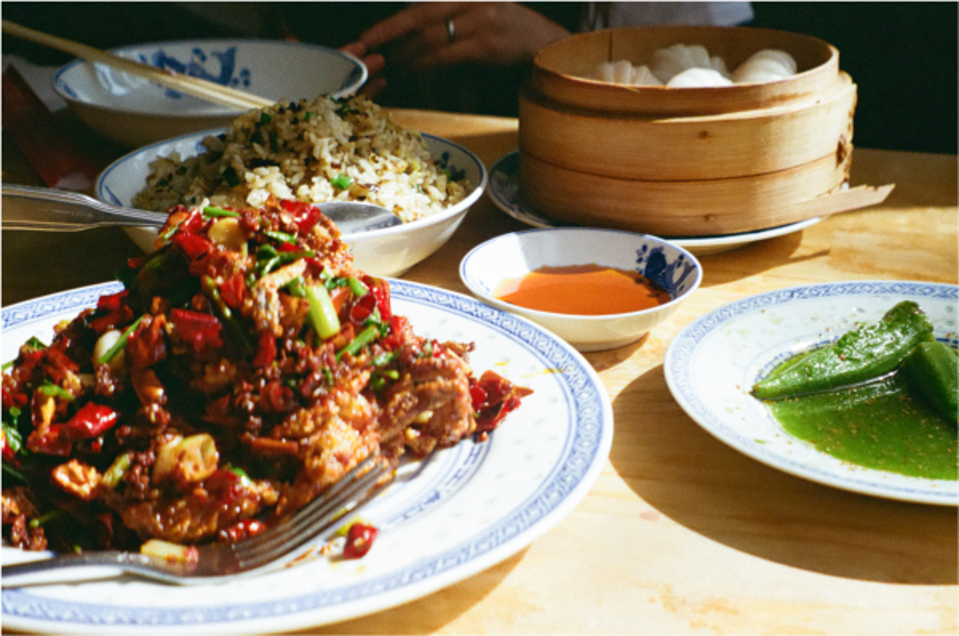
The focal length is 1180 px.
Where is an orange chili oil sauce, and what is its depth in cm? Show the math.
Position in the image: (582, 291)
Endpoints: (496, 288), (668, 294)
Size in pixels = √((668 − 496)² + (294 − 288)²) = 172 px
True size ≈ 7.2 cm
Distance from the camera = focal length × true size ÷ size in pixels = 1180 × 7.2 ÷ 172 = 49.4 cm
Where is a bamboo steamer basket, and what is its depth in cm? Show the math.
Position in the image: (686, 136)
Endpoints: (520, 133), (849, 139)
Size in pixels = √((849 − 520)² + (139 − 133)²) = 329 px
True size ≈ 15.0 cm
Distance from the camera = focal length × true size ÷ size in pixels = 1180 × 15.0 ÷ 329 = 53.8 cm
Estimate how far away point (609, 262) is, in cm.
51.7
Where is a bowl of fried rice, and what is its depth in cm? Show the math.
Position in the image: (312, 173)
Endpoints: (107, 166), (485, 186)
Size in pixels = √((485 − 107)² + (186 − 166)²) = 379 px
True size ≈ 17.2 cm
Distance from the camera = focal length × true size ÷ size in pixels = 1180 × 17.2 ÷ 379 = 53.6 cm
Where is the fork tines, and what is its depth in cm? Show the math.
Position in the image: (314, 515)
Endpoints: (240, 566), (387, 464)
Size in pixels = √((387 − 240)² + (566 − 464)²) = 179 px
True size ≈ 5.3 cm
Distance from the camera = focal length × true size ÷ size in pixels = 1180 × 5.3 ÷ 179 = 34.9 cm
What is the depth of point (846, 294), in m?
0.48
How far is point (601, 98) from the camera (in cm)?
53.2
